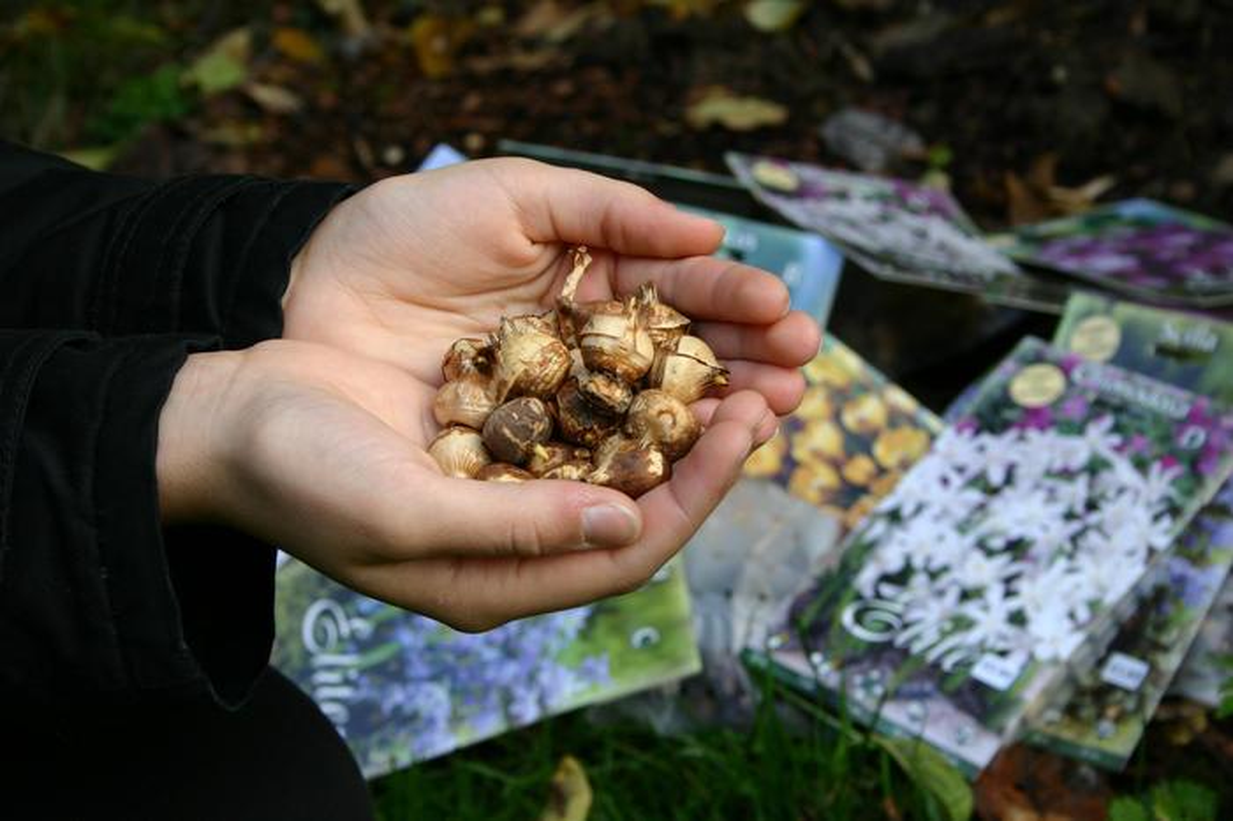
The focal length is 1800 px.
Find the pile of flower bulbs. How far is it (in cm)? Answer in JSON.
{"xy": [576, 395], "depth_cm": 46.9}
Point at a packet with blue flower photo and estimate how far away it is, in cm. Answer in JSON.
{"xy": [467, 672], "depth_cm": 54.5}
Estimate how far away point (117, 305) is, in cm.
46.2
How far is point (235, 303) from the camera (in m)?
0.463
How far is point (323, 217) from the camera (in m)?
0.481
